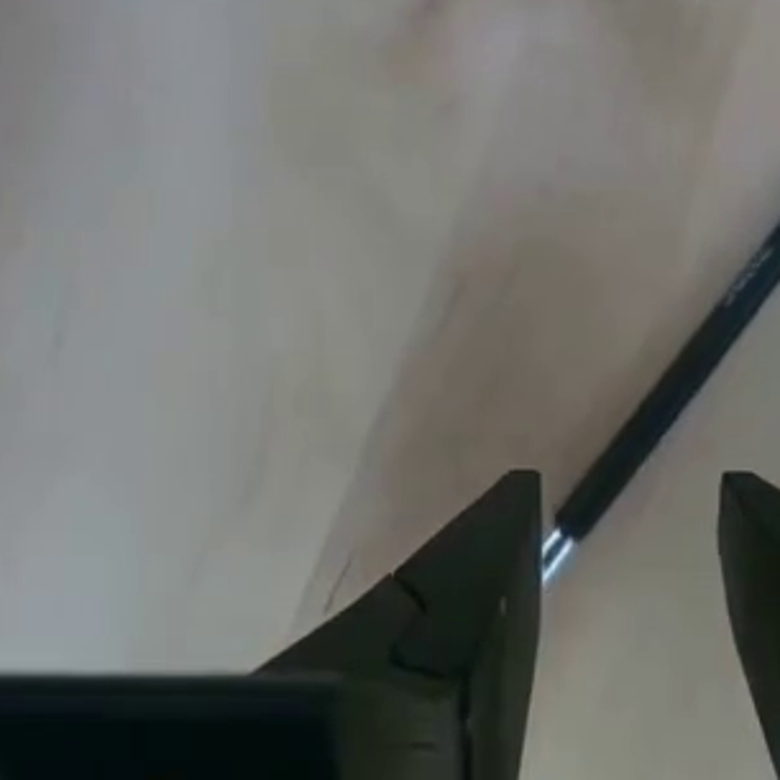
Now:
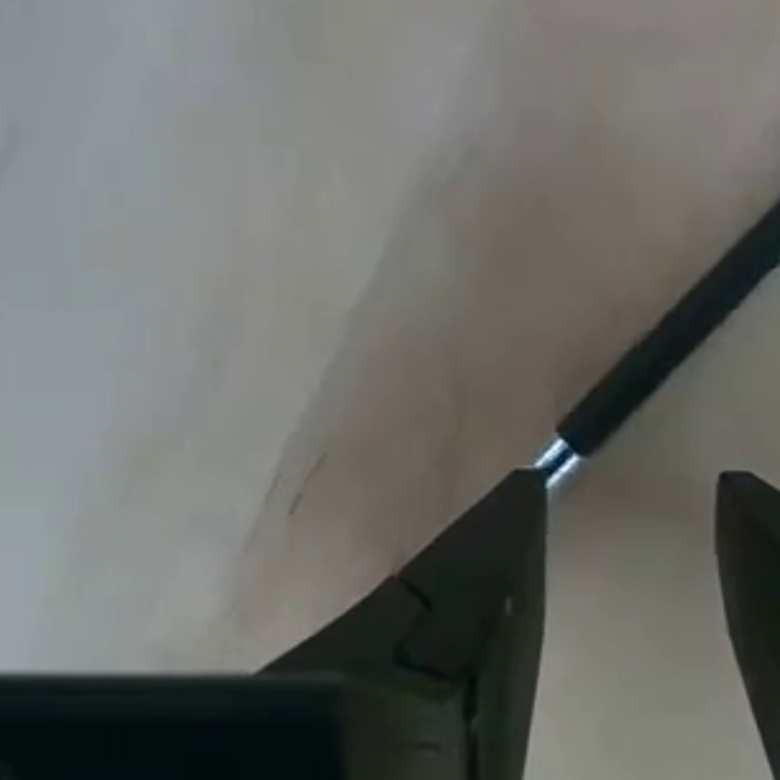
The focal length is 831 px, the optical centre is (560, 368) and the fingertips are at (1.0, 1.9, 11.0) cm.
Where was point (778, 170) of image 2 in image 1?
[711, 284]
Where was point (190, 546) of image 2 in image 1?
[252, 612]
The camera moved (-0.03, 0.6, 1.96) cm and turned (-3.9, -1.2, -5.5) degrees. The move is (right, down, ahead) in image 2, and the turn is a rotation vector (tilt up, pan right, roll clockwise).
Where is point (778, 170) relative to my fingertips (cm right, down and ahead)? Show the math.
Same point in image 1: (711, 284)
Lens distortion: small
With the camera's turn undone = (711, 284) rotated by (3.9, 1.2, 5.5) degrees = (741, 242)
Parallax in y = 242 - 170 = 72 px
Pixels from centre = 242 - 368 = -126 px
Depth = (focal length · move down - pixels from centre · move ahead) / parallax = (831 · 0.6 - (-126) · 1.96) / 72 = (498.6 - (-246.96)) / 72 = 745.56 / 72 = 10.4 cm
Right of the camera = (x - centre x) · depth / focal length = (778 - 560) · 10.4 / 831 = 2.7 cm
Down from the camera = (y - centre y) · depth / focal length = (170 - 368) · 10.4 / 831 = -2.5 cm
From the fingertips = (right, down, depth) - fingertips = (2.7, -2.5, 10.4) - (1.0, 1.9, 11.0) = (1.7, -4.4, -0.6) cm
Would the fingertips close on that exact spot? no
